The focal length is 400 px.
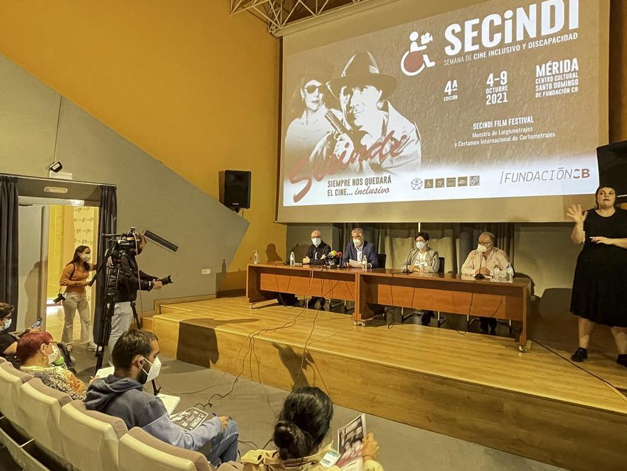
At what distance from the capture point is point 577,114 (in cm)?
427

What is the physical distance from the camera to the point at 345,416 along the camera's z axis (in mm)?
3115

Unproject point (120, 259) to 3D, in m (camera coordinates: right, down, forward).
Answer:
(-1.79, 0.22, 3.87)

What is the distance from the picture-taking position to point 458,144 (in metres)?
5.03

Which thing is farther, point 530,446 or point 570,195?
point 570,195

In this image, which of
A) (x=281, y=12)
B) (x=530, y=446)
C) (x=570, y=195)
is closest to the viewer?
(x=530, y=446)

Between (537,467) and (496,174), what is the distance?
10.9 ft

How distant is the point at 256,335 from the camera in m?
3.88

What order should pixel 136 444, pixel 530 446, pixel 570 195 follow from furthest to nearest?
pixel 570 195, pixel 530 446, pixel 136 444

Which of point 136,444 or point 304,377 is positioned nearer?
point 136,444

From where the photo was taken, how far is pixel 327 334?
4017 mm

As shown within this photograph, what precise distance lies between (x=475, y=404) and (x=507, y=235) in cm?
304

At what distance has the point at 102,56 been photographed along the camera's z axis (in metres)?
5.29

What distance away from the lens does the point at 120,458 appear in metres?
1.39

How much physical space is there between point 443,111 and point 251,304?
3573 mm

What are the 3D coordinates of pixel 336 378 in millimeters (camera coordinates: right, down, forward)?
(197, 1174, 3323)

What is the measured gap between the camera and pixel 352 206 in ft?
19.7

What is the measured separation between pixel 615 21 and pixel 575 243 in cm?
255

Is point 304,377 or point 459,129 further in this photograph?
point 459,129

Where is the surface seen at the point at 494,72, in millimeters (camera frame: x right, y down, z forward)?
(2163, -1930, 4714)

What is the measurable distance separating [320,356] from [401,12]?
4.77 metres

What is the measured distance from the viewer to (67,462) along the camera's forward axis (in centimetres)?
177

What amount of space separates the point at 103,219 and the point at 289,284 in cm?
235
